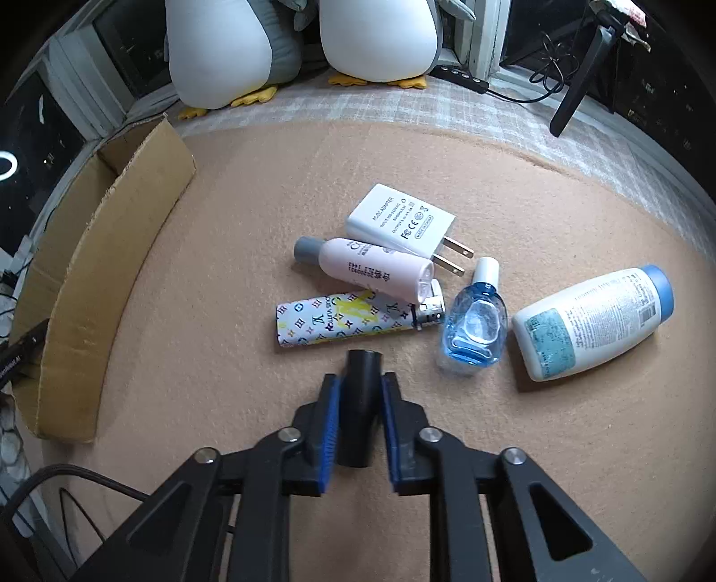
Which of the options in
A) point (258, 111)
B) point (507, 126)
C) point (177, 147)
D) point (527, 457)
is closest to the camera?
point (527, 457)

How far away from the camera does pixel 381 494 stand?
0.110 m

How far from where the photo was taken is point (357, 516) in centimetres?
10.7

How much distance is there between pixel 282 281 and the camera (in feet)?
0.490

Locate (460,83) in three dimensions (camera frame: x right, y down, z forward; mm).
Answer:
(114, -257, 217)

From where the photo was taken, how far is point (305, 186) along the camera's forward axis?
172 mm

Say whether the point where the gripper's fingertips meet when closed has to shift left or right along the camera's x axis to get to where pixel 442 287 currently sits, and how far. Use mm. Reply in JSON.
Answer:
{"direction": "right", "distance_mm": 43}

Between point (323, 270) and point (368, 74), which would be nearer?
point (323, 270)

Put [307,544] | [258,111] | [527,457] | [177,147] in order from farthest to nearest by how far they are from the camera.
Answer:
[258,111] → [177,147] → [307,544] → [527,457]

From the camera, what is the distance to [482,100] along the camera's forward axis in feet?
0.674

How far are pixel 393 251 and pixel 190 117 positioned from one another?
35.9 cm

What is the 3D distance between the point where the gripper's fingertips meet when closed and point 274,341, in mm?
51

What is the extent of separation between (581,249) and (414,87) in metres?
0.230

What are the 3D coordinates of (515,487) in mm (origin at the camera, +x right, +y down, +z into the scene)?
(40, 46, 52)

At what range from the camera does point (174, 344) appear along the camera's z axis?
0.143 meters

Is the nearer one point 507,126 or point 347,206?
point 347,206

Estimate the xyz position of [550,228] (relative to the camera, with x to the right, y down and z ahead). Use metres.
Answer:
(0.128, -0.055, 0.147)

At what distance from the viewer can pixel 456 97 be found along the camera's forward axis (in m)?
0.207

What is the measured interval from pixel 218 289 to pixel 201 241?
46 mm

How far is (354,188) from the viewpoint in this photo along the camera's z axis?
16.8cm

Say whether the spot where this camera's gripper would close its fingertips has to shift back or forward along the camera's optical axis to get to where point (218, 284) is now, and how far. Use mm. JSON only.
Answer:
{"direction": "forward", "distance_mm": 24}

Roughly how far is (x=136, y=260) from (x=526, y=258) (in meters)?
0.269

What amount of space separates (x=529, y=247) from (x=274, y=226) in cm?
16.0

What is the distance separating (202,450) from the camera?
2.58 inches

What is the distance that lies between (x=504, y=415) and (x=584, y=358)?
0.166 ft

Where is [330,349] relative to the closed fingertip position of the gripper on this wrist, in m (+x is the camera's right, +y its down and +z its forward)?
(-0.015, -0.017, 0.006)

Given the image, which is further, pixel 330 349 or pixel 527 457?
pixel 330 349
